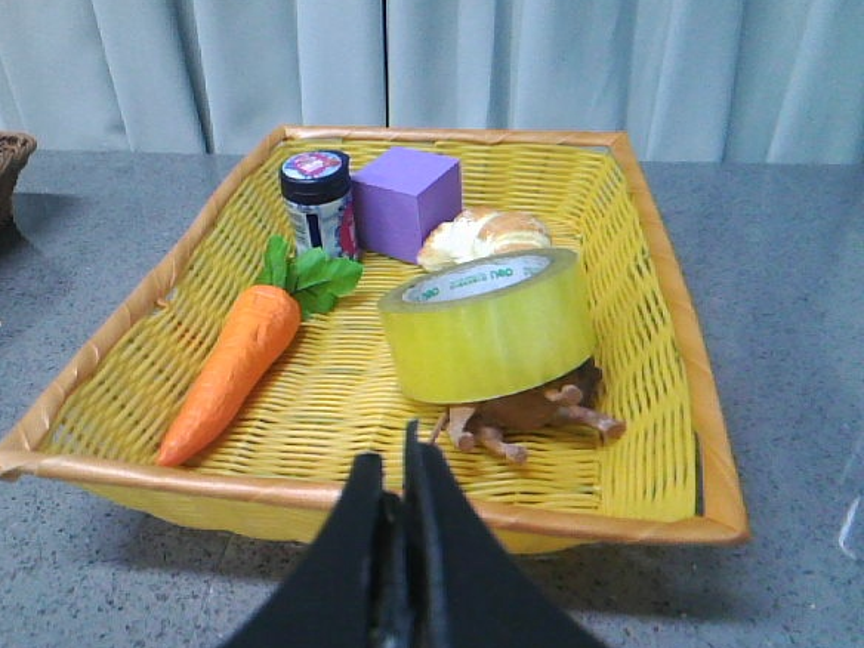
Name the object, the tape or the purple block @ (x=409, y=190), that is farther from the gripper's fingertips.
The purple block

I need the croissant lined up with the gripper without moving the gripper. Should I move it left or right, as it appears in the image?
Left

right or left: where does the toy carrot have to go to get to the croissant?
Right

